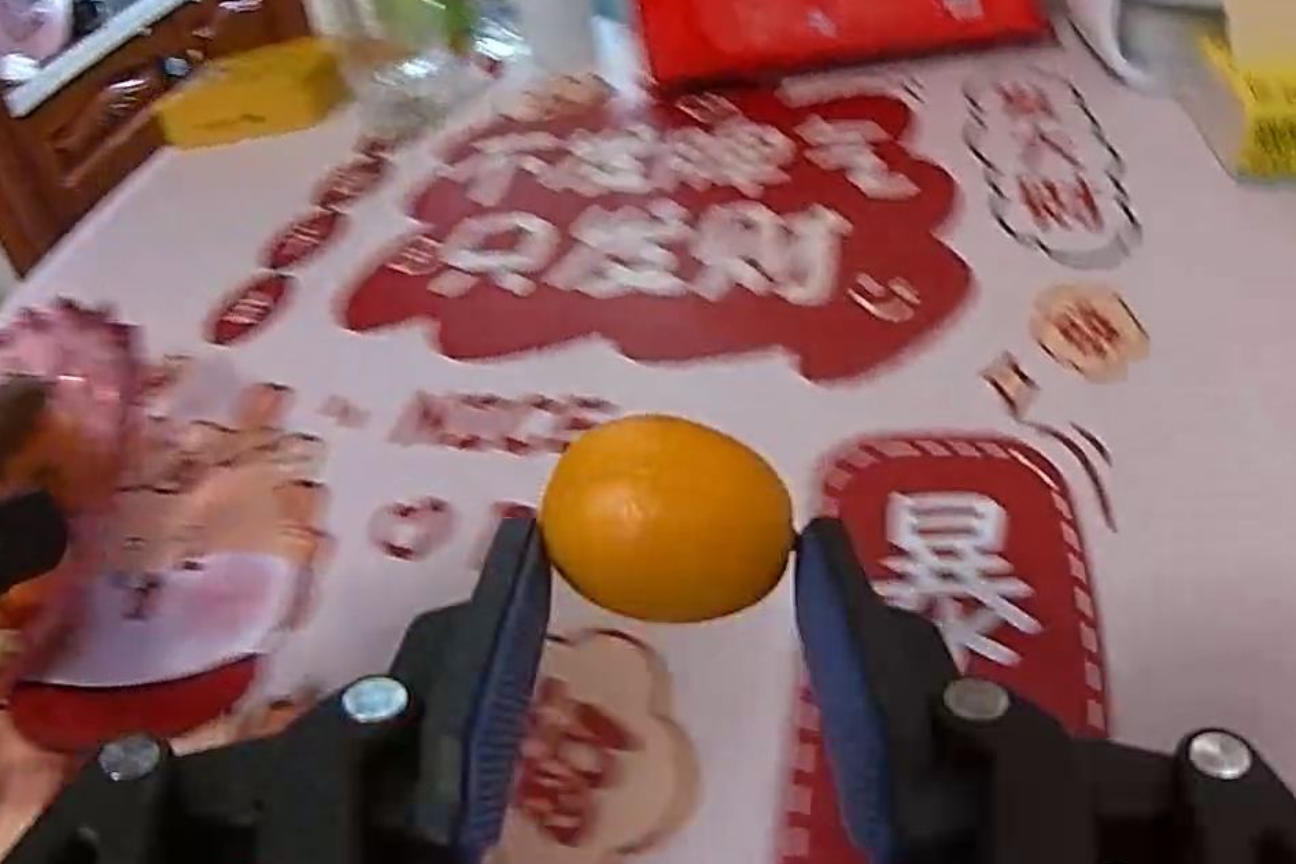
[INFO] the small orange @ column 664, row 519_width (cm): 3.6
